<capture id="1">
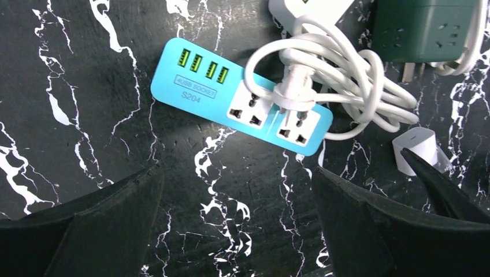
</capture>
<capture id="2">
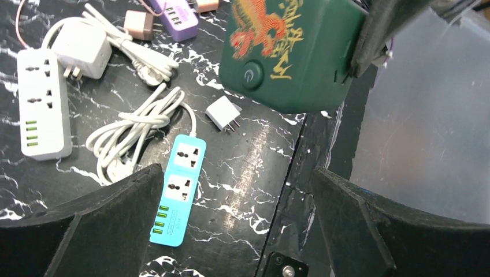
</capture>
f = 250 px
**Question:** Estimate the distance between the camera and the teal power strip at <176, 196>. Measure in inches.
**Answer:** 14.1

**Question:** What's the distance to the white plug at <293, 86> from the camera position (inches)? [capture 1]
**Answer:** 6.9

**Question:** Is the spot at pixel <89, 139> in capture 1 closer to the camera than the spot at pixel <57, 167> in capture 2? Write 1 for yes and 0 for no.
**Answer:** 1

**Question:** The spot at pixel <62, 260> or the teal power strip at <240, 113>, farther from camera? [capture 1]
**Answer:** teal power strip at <240, 113>

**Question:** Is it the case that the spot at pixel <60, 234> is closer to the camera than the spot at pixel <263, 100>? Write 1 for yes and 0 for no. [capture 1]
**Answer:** 1

